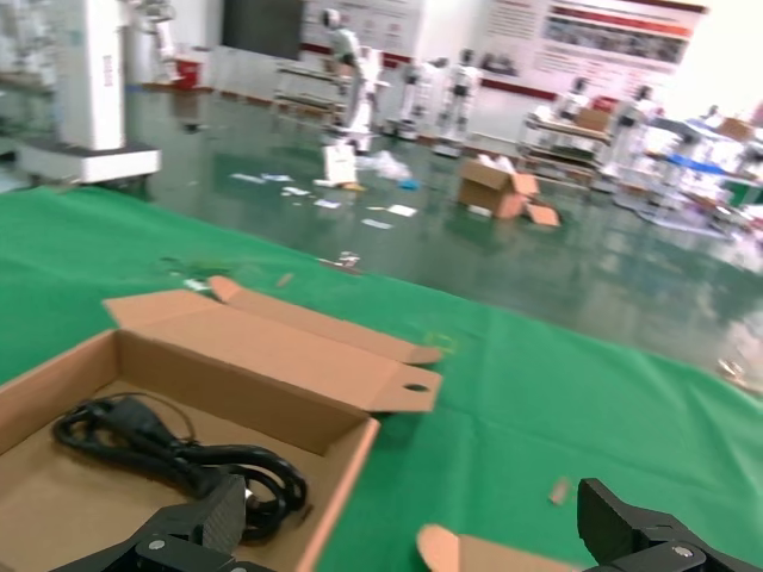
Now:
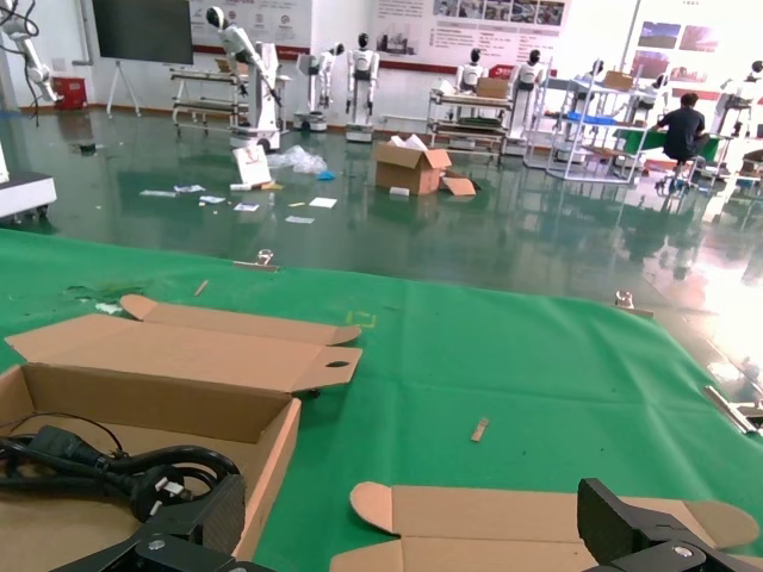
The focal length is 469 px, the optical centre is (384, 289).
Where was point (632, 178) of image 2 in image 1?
[731, 233]
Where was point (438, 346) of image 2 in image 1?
[519, 385]
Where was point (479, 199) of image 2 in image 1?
[560, 231]
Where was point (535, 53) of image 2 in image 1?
[645, 88]
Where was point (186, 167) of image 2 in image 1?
[276, 157]
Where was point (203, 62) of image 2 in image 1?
[309, 60]
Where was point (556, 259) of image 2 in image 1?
[632, 306]
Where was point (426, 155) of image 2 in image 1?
[512, 178]
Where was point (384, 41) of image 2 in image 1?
[487, 59]
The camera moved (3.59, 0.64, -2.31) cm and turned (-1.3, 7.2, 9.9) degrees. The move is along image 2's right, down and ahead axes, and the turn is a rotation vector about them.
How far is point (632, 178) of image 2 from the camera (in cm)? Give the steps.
Match in image 1: (731, 233)
Lens distortion: small
Without the rotation = (731, 233) rotated by (1.3, -7.2, -9.9) degrees = (634, 177)
Parallax in x = 634 - 632 = 2 px, too small to triangulate
Depth by eye: about 519.8 cm
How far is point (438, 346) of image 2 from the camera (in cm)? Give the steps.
Match in image 1: (519, 385)
Lens distortion: small
Without the rotation = (519, 385) rotated by (1.3, -7.2, -9.9) degrees = (470, 353)
Parallax in x = 470 - 438 = 32 px
Pixels from centre = 470 - 384 = 86 px
Depth = (focal length * move right - pixels from centre * move ahead) / parallax = (469 * 3.59 - 86 * (-2.31)) / 32 = (1683.71 - (-198.66)) / 32 = 1882.37 / 32 = 58.8 cm
